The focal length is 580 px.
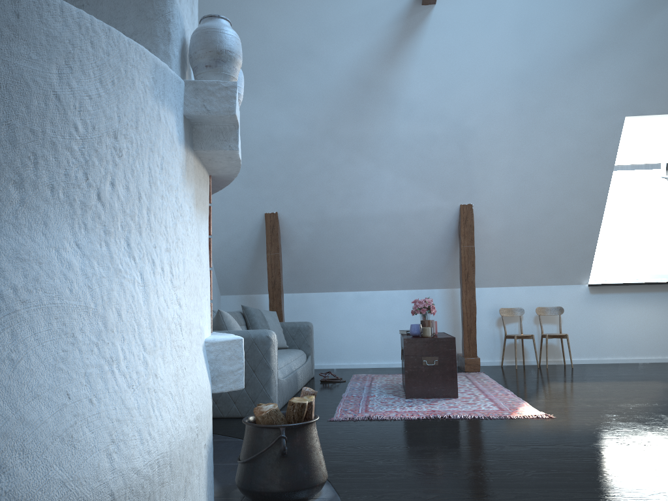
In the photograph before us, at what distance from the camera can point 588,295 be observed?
23.1 ft

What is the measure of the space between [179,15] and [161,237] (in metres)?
0.89

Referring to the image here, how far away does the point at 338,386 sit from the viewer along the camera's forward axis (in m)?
5.58

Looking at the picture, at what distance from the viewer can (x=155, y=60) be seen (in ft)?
6.12

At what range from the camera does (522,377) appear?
19.3ft

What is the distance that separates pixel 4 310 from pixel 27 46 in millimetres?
667

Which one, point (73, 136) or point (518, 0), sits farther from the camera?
point (518, 0)

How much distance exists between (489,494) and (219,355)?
1.21 m

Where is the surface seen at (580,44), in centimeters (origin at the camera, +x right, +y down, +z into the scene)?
(231, -193, 543)

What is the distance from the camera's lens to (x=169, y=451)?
1.51 meters

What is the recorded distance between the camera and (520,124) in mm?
5909

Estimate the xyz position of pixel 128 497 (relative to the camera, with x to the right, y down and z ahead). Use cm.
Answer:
(-45, 54, 127)

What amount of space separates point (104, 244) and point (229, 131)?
0.81 meters

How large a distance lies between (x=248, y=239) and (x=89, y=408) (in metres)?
5.69

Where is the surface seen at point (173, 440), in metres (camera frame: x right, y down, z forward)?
(-0.43, 0.51, 1.56)

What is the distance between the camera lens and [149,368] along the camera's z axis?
156 cm

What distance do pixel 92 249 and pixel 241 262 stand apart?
5.61 metres

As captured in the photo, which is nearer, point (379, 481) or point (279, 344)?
point (379, 481)

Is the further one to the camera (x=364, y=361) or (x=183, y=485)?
(x=364, y=361)

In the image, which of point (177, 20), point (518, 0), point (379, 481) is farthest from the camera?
point (518, 0)

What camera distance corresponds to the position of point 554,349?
7.01 metres

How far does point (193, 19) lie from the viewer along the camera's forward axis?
2.40 metres

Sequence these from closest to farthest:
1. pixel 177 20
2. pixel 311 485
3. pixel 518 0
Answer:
pixel 177 20 → pixel 311 485 → pixel 518 0
